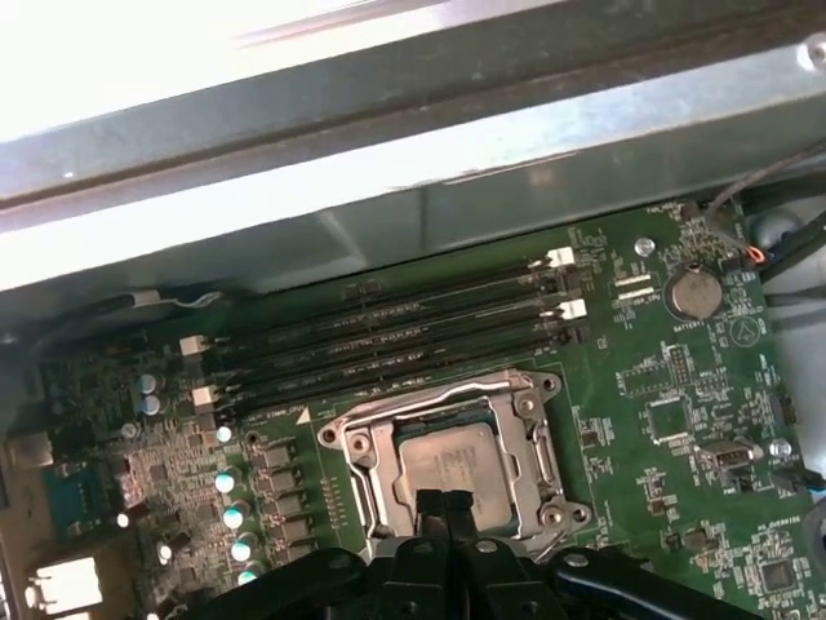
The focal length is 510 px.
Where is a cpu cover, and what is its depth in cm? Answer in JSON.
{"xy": [532, 446], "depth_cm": 20.7}
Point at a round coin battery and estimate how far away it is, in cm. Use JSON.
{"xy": [696, 292], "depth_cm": 20.6}
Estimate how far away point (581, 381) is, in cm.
21.3
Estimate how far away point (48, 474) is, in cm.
20.5
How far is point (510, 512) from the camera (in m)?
0.205
